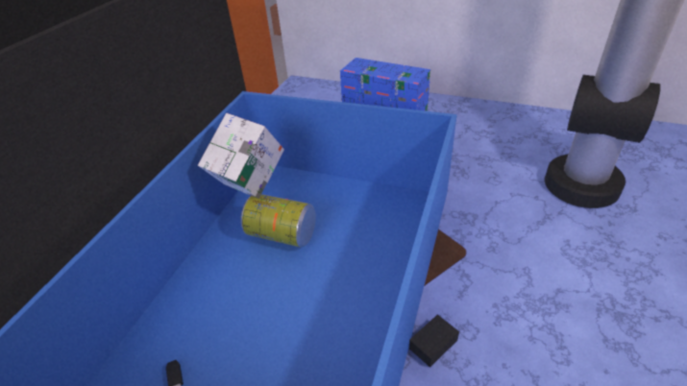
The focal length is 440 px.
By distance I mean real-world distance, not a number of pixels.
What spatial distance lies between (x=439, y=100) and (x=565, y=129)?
28.4 centimetres

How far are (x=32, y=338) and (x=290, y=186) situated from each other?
49.4 centimetres

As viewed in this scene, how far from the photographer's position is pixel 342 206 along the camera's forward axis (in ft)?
2.674

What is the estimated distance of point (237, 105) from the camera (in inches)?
31.88

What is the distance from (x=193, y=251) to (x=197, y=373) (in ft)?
0.753

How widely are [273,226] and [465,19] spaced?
0.646 metres

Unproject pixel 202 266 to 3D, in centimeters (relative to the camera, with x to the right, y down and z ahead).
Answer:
(-23.7, 12.3, 72.3)

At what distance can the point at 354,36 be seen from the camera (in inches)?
43.70

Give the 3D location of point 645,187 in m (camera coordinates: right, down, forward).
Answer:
(0.536, -0.010, 0.821)

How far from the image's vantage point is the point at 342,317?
63.8 cm

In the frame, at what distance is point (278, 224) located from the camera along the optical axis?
2.311 ft

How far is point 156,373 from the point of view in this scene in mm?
584

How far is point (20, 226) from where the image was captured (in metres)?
0.794

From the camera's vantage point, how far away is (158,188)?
63.9 cm

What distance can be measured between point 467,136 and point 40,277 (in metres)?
0.941

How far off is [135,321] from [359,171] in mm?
468

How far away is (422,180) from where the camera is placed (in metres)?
0.821

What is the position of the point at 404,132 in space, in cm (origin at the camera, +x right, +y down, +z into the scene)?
(10.4, -10.4, 76.7)
